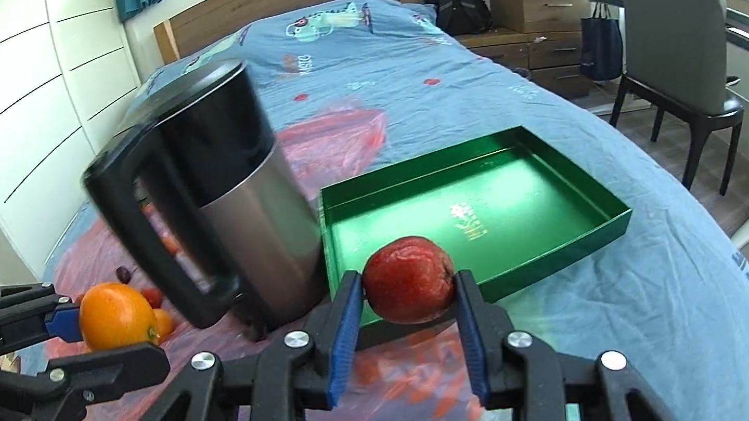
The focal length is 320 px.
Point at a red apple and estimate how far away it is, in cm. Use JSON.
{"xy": [409, 277], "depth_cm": 10.5}
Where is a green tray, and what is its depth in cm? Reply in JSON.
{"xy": [513, 211], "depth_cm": 34.5}
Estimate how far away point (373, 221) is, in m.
0.378
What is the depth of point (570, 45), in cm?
149.0
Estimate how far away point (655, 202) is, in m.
0.288
